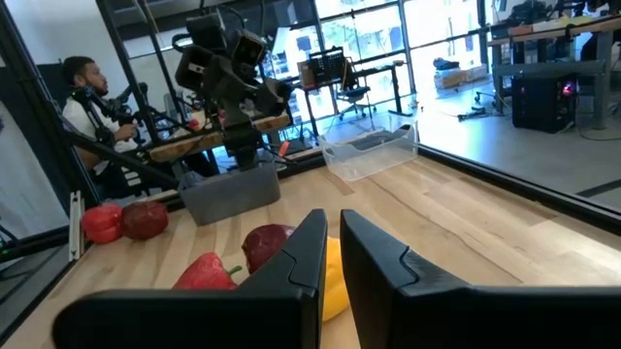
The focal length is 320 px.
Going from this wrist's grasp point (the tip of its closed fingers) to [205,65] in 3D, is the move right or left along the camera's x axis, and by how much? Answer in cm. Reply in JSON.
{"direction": "left", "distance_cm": 16.4}

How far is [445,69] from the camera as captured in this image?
3.958 metres

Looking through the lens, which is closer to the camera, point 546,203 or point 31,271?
point 546,203

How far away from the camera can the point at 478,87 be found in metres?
3.991

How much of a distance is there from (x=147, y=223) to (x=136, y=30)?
129.46 inches

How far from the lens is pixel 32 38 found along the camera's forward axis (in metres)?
2.988

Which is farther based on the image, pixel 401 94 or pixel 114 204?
pixel 401 94

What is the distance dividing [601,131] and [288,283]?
3.631 meters

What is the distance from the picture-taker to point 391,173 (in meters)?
0.643

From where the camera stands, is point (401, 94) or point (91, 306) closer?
point (91, 306)

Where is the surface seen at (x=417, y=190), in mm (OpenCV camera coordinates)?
(186, 25, 540)

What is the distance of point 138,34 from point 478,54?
3.905 meters

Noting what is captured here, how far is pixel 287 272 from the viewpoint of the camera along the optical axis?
0.065 metres

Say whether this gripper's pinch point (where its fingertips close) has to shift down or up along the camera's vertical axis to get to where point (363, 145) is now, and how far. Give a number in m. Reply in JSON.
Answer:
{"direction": "up", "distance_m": 0.087}

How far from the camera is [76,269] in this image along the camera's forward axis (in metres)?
0.571

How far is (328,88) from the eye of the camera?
143.03 inches

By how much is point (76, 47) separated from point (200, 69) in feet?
11.620

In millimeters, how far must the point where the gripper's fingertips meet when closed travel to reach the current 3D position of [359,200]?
460

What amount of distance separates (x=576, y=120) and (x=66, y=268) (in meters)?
3.914

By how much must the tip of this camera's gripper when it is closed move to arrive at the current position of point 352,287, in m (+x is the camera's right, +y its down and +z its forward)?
(0.002, 0.013, -0.021)

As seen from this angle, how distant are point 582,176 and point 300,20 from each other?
308.6cm

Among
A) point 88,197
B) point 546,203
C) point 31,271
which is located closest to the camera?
point 546,203

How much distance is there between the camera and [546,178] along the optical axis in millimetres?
2181

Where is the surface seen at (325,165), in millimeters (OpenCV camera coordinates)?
(42, -26, 796)

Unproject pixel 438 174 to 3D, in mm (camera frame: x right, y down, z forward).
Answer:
(239, -3, 584)

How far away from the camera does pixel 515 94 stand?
124.80 inches

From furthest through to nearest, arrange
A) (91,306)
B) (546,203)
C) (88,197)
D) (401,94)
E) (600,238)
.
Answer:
(401,94), (88,197), (546,203), (600,238), (91,306)
